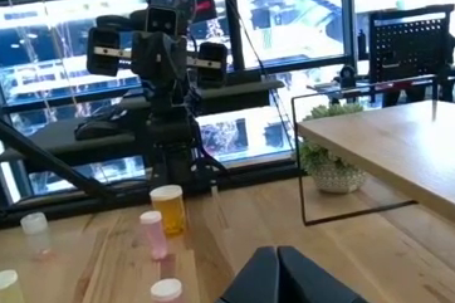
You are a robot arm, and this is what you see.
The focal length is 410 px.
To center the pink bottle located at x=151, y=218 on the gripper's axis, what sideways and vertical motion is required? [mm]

left 127 millimetres and down 157 millimetres

